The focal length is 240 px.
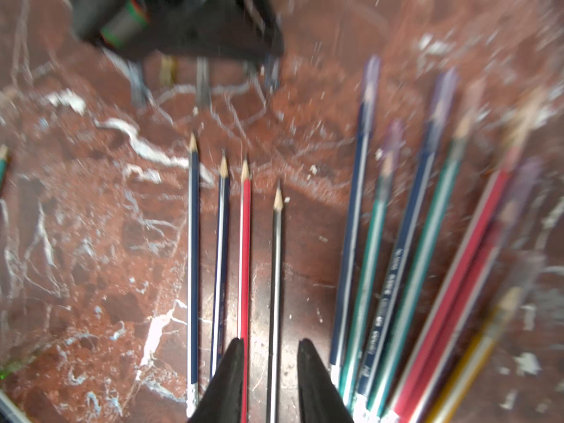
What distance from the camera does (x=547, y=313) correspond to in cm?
13.0

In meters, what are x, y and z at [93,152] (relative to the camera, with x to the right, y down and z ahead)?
(-0.161, -0.047, 0.194)

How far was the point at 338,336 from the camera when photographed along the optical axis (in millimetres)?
141

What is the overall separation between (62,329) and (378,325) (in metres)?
0.239

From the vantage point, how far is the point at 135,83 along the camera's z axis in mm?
194

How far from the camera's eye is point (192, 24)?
0.327 ft

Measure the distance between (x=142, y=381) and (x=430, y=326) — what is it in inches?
7.55

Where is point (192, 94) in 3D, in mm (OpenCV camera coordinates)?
(-70, -85, 183)

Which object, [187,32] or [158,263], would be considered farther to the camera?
[158,263]

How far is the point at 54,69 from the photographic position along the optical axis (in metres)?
0.213

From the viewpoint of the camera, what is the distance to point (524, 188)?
0.444 feet

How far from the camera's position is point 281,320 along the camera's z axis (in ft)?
0.499

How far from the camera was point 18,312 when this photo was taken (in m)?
0.192

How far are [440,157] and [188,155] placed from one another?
168mm

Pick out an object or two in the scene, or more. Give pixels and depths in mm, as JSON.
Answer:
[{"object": "black pencil", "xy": [276, 278], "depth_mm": 153}]

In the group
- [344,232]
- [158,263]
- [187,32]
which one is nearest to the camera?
[187,32]

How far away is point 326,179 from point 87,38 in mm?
141

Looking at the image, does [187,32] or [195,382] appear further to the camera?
[195,382]
